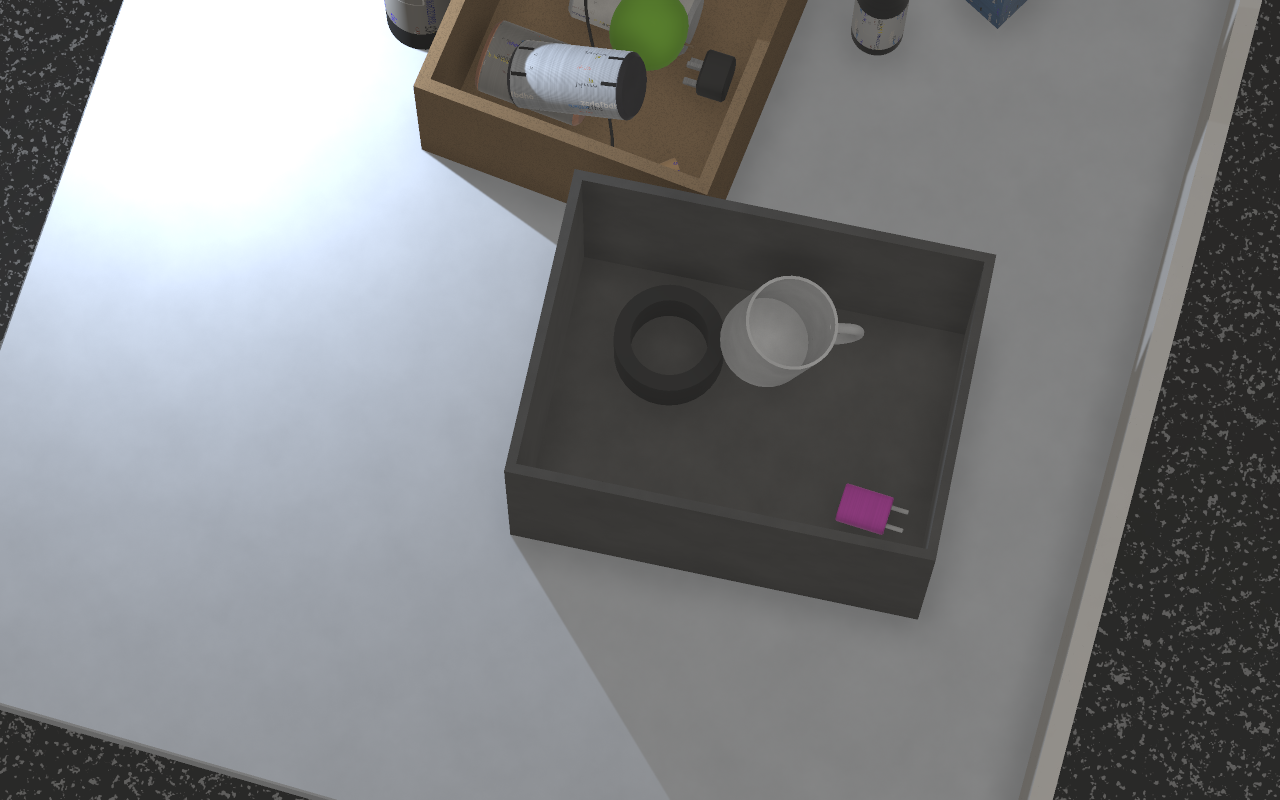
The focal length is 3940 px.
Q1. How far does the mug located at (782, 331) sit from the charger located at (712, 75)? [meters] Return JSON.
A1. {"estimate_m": 0.28}

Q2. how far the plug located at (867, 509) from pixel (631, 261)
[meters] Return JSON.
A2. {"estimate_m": 0.34}

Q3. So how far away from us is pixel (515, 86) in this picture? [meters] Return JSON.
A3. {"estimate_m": 3.79}

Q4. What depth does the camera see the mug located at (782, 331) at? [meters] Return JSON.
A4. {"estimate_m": 3.81}

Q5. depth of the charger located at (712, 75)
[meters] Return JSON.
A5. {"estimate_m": 3.89}

